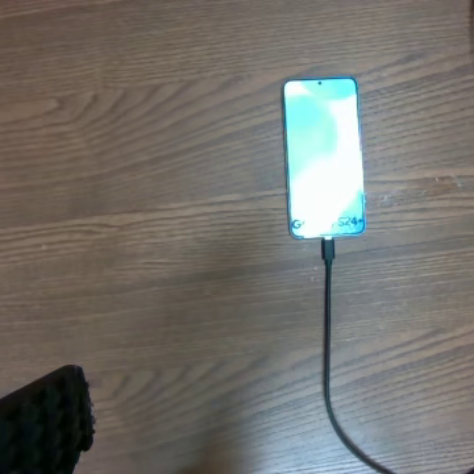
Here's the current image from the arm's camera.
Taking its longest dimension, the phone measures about 0.16 metres.
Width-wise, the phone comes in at 0.08 metres.
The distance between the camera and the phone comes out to 0.43 metres.
